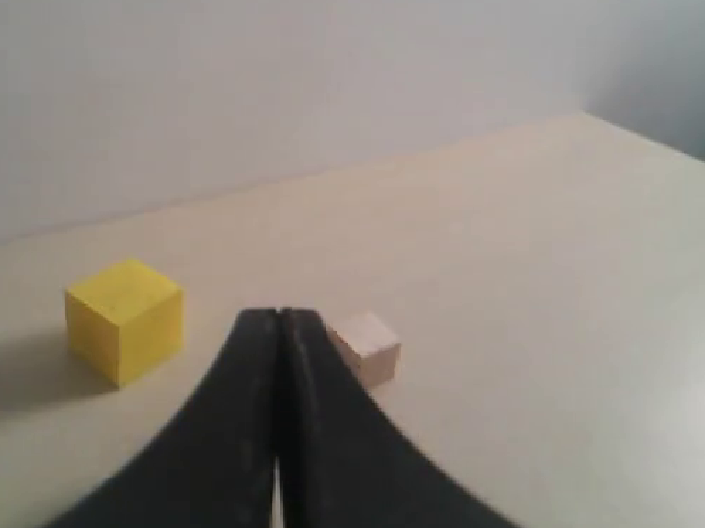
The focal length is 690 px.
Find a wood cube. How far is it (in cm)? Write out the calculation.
Position in the image: (367, 344)
Endpoints: (351, 318), (389, 379)
Size in the image = √((389 - 351)² + (379 - 318)²) = 72 px
Actual size ≈ 5.2 cm
Depth = focal length · actual size / size in the image = 690 · 5.2 / 72 = 49.8 cm
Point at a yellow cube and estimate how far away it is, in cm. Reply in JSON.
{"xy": [125, 312], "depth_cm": 48.0}
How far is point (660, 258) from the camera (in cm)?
70.5
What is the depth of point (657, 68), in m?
1.117
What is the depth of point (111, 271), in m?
0.520
